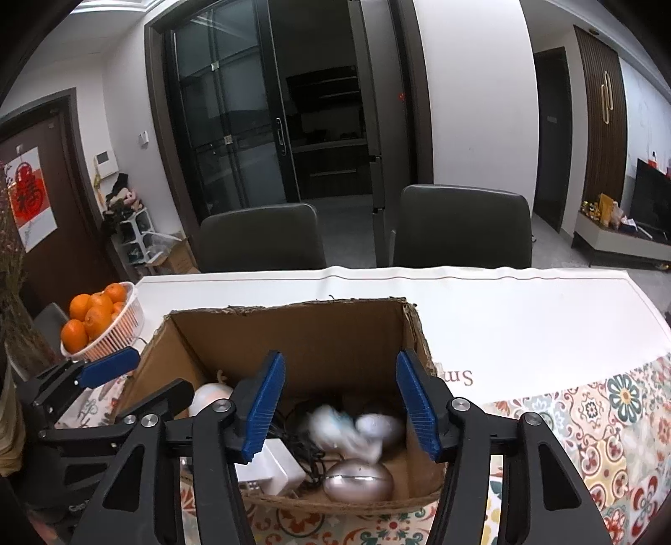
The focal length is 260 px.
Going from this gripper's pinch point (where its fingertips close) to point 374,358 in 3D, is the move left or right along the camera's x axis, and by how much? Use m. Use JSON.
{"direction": "right", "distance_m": 0.031}

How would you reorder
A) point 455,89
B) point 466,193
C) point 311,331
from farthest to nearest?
point 455,89 → point 466,193 → point 311,331

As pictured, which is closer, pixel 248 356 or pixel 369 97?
pixel 248 356

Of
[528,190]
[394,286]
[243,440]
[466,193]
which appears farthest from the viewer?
[528,190]

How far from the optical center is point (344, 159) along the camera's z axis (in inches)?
109.84

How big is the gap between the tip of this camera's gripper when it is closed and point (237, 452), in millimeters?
77

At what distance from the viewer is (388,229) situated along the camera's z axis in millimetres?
1562

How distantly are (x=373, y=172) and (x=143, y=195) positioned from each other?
1.568m

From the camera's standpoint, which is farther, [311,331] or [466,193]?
[466,193]

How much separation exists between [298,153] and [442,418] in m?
3.265

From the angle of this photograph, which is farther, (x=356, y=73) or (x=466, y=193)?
(x=356, y=73)

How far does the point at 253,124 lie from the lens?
113.6 centimetres

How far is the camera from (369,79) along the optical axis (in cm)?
102.1

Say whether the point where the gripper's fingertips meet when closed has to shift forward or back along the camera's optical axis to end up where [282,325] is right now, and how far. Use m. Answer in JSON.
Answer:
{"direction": "forward", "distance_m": 0.086}

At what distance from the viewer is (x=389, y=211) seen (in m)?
1.482

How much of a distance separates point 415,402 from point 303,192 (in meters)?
3.309

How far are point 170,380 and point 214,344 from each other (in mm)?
61

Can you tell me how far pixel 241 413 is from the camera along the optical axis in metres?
0.071

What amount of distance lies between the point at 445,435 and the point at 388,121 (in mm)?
1446

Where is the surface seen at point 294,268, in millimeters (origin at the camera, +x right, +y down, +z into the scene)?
(-104, -47, 594)

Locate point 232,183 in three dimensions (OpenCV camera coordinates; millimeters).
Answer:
(-646, -634, 1374)

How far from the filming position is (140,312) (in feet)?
1.476

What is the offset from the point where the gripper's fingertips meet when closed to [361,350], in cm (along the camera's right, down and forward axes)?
(1.9, 1.9, 9.9)

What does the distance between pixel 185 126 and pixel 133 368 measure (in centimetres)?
164.1

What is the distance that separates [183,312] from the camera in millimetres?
215

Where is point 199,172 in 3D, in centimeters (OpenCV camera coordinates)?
(-87.8, -73.4, 133.4)

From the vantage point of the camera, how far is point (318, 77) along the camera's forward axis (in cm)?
229.3
